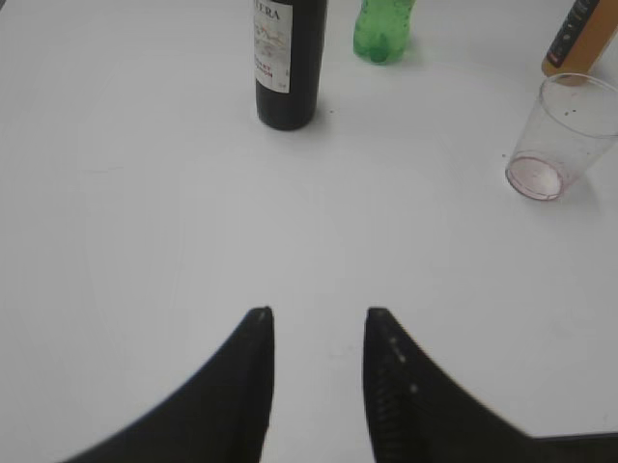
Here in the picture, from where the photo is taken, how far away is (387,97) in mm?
513

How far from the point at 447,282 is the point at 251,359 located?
305mm

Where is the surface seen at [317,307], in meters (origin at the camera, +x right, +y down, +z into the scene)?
(0.004, 0.066, 0.347)

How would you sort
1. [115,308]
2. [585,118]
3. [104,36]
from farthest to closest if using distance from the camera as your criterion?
[104,36], [585,118], [115,308]

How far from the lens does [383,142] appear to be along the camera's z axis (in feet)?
1.535

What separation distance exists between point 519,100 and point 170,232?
15.78 inches

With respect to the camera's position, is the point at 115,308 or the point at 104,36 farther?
the point at 104,36

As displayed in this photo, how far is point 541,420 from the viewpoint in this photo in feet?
1.016

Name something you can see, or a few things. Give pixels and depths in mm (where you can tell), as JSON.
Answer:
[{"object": "red wine", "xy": [287, 60], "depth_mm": 396}, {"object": "transparent cup", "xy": [562, 135]}]

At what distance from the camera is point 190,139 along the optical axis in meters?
0.446

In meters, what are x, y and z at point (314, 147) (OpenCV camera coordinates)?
(0.002, -0.067, 0.454)

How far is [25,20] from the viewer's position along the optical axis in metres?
0.544

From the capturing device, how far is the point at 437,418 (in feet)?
0.234

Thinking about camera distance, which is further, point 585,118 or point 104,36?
point 104,36

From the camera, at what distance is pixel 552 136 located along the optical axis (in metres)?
0.391

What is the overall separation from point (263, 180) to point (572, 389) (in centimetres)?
28.3

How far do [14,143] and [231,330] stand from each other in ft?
0.882

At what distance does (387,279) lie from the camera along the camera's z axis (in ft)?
1.204
